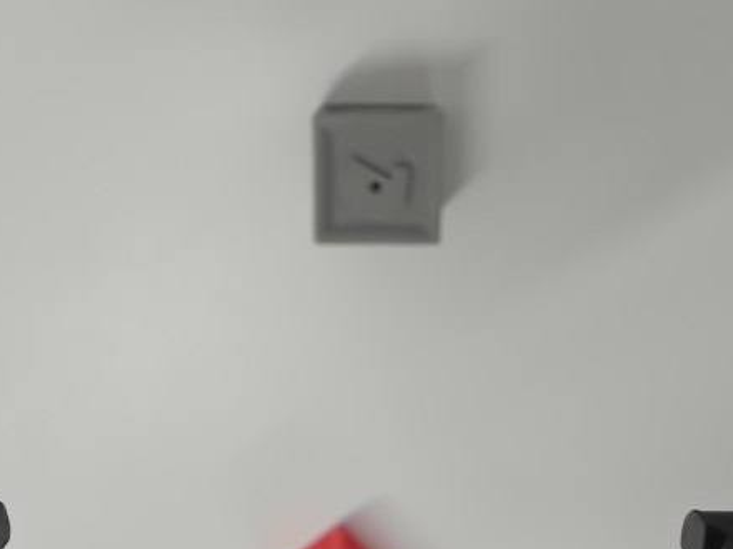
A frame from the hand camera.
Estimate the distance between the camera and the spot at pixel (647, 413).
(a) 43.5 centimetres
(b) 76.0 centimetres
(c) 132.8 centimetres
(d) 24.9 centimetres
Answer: a
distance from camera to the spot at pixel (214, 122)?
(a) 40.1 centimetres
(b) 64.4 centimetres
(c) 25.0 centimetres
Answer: a
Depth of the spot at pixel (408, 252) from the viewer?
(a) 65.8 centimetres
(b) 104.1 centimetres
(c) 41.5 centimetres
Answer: c
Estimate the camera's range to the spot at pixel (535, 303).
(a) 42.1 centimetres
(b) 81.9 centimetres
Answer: a
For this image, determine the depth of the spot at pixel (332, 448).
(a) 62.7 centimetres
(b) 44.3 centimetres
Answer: b
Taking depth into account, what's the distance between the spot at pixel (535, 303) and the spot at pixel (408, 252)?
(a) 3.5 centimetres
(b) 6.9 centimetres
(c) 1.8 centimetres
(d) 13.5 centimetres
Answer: b
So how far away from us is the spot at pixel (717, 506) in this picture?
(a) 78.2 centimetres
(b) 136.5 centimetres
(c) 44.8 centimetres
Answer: c
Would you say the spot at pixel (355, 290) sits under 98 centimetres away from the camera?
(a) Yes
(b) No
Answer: a
